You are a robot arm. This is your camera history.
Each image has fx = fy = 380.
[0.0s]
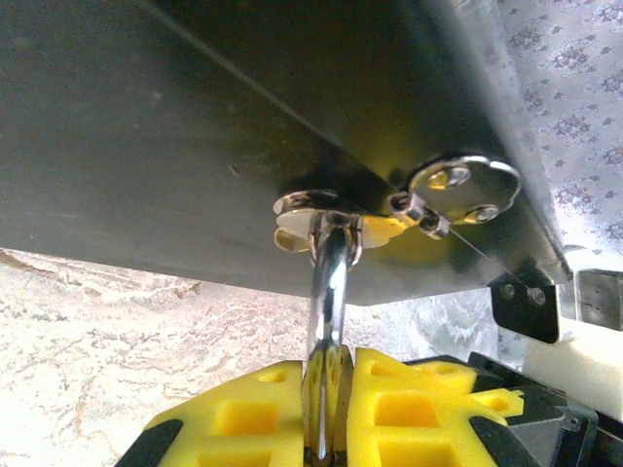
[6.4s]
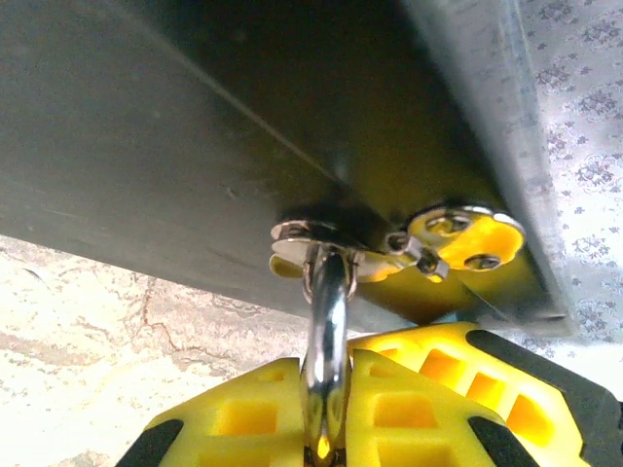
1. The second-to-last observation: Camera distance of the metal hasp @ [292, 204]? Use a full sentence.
The metal hasp @ [292, 204] lies at roughly 0.074 meters from the camera.
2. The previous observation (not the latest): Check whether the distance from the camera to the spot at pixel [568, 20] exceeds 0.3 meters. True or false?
true
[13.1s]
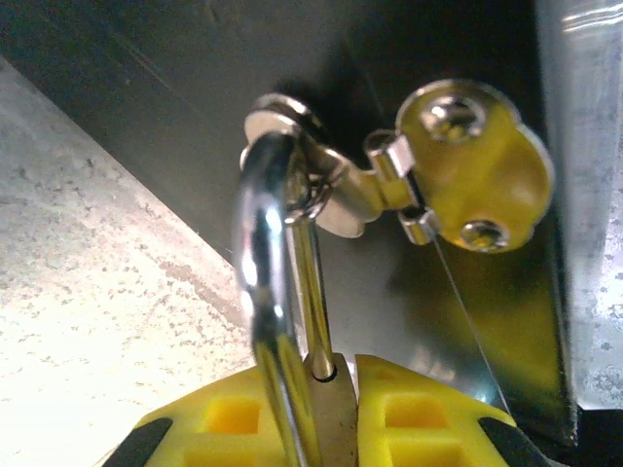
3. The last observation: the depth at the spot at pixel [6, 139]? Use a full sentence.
Looking through the camera, the spot at pixel [6, 139] is about 0.080 meters away.
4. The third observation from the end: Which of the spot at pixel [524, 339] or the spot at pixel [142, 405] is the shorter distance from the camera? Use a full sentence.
When the spot at pixel [524, 339] and the spot at pixel [142, 405] are compared by distance to the camera, the closer is the spot at pixel [142, 405].
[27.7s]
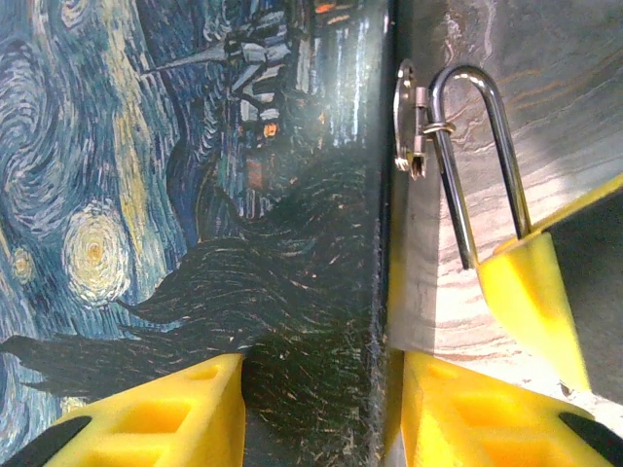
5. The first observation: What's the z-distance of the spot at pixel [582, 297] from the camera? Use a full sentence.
The distance from the camera to the spot at pixel [582, 297] is 0.155 meters.
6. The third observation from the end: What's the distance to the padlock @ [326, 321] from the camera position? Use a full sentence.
Measured from the camera, the padlock @ [326, 321] is 0.068 meters away.
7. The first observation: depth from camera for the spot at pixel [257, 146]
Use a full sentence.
The scene depth at the spot at pixel [257, 146] is 0.062 meters.
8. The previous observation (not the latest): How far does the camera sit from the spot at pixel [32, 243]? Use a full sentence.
The spot at pixel [32, 243] lies at roughly 0.086 meters from the camera.
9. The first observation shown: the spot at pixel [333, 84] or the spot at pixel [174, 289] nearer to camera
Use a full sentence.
Comparing the spot at pixel [333, 84] and the spot at pixel [174, 289], the smaller distance from the camera belongs to the spot at pixel [333, 84].
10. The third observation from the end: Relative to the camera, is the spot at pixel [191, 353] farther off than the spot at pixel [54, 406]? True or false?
true
